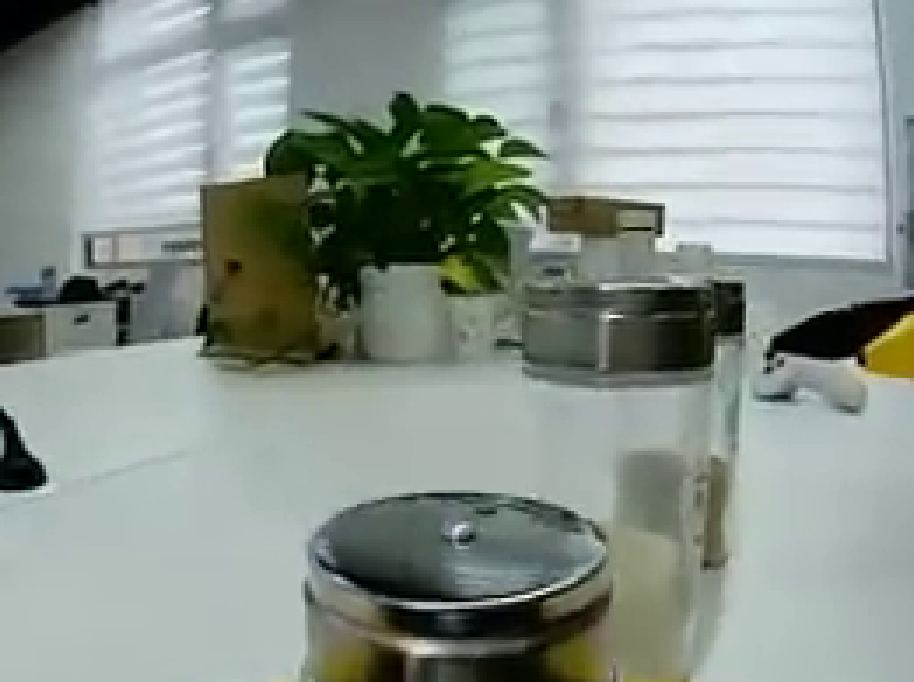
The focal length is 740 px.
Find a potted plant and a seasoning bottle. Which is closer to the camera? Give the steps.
Potted plant: pixel (421, 187), depth ≈ 88.2 cm
Seasoning bottle: pixel (618, 351), depth ≈ 17.6 cm
Comparison: 17.6 < 88.2
Closer to the camera: seasoning bottle
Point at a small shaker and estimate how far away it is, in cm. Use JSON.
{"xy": [453, 676], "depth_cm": 8.6}
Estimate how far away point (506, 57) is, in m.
2.522
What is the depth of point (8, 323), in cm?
274.7
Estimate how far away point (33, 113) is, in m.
3.922
